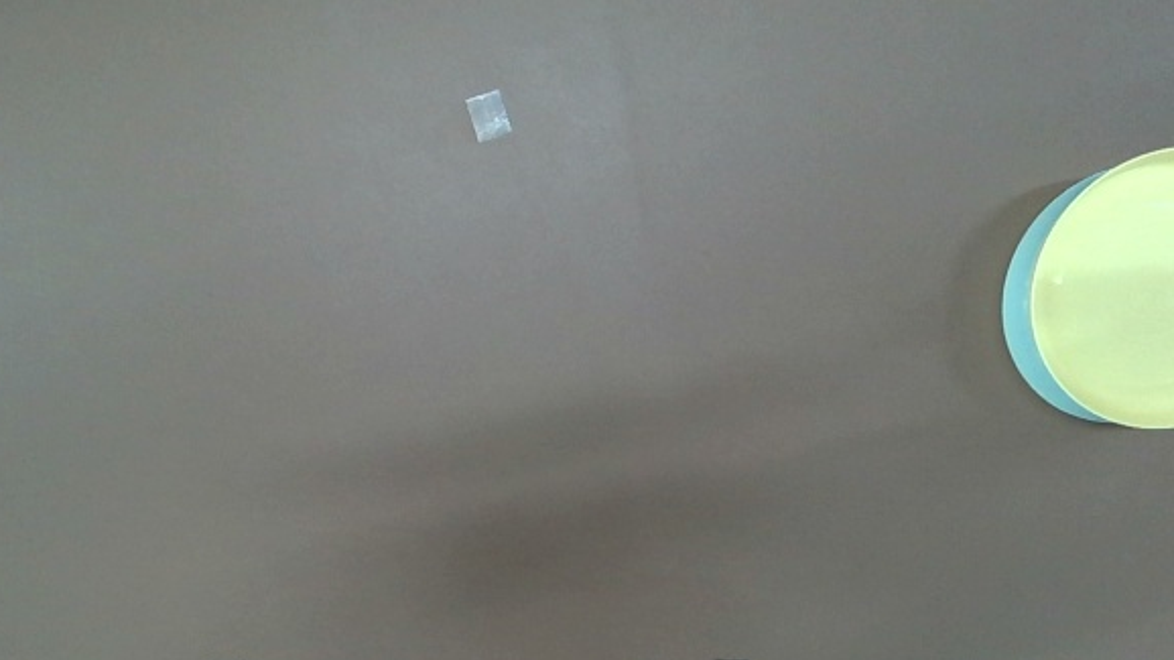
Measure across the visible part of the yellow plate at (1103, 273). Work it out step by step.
True size ≈ 15.9 cm
Opposite edges: (1102, 175), (1102, 415)
Size in pixels = 415 - 175 = 240 px
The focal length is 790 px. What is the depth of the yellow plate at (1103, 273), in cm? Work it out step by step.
Depth = focal length * true size / size in pixels = 790 * 15.9 / 240 = 52.3 cm
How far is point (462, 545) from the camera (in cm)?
57.6
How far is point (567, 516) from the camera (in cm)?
57.1
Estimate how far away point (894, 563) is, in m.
0.573
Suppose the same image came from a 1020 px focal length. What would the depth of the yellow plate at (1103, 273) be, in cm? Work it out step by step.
Depth = focal length * true size / size in pixels = 1020 * 15.9 / 240 = 67.6 cm
